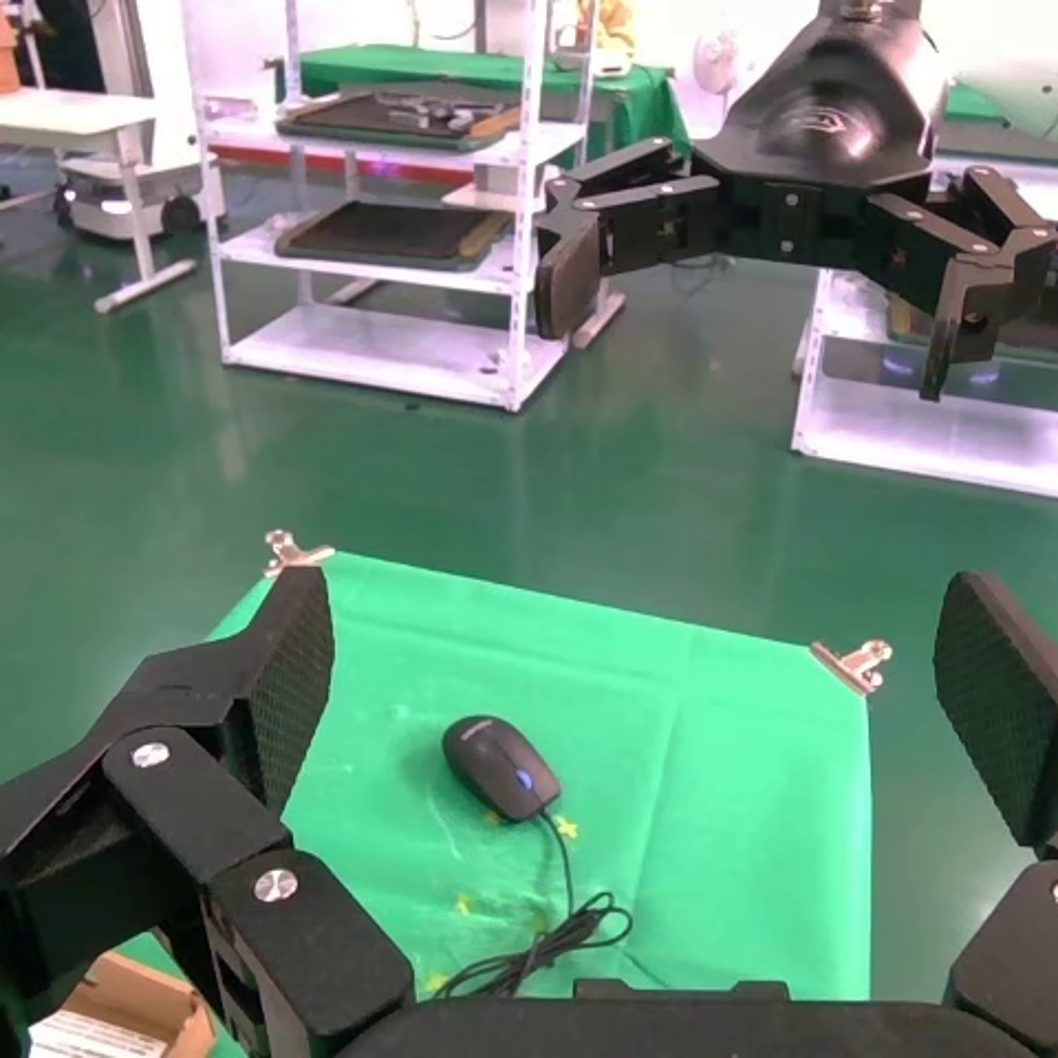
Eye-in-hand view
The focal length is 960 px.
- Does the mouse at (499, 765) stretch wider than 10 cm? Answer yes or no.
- no
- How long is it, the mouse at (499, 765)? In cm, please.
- Somewhere around 9.6 cm.
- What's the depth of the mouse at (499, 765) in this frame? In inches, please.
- Depth: 29.0 in.
